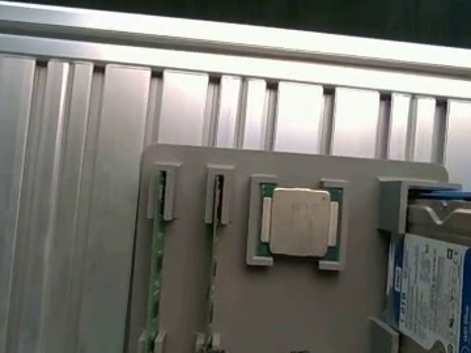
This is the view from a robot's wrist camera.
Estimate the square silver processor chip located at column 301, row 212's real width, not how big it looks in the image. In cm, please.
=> around 3.8 centimetres
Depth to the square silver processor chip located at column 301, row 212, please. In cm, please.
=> around 33.2 centimetres
